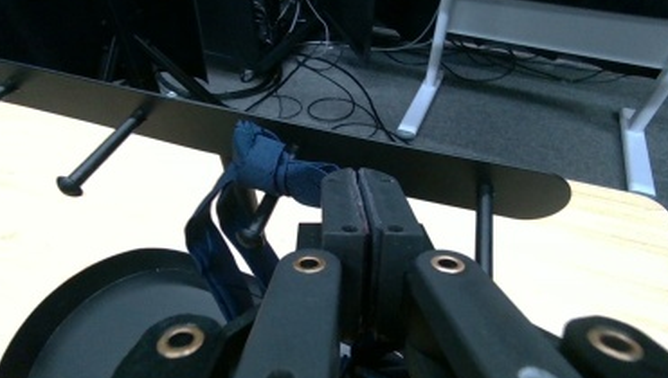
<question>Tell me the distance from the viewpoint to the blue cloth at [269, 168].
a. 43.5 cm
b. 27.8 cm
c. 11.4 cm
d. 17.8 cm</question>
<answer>c</answer>
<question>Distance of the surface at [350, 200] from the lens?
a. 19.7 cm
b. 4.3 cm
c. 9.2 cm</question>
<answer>c</answer>
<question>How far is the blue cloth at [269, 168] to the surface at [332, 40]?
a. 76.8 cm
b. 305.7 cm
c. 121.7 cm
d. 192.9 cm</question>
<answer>d</answer>
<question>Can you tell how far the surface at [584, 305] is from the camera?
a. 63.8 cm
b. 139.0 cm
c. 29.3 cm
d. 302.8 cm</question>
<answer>c</answer>
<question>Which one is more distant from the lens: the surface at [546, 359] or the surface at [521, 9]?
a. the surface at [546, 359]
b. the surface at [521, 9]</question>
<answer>b</answer>
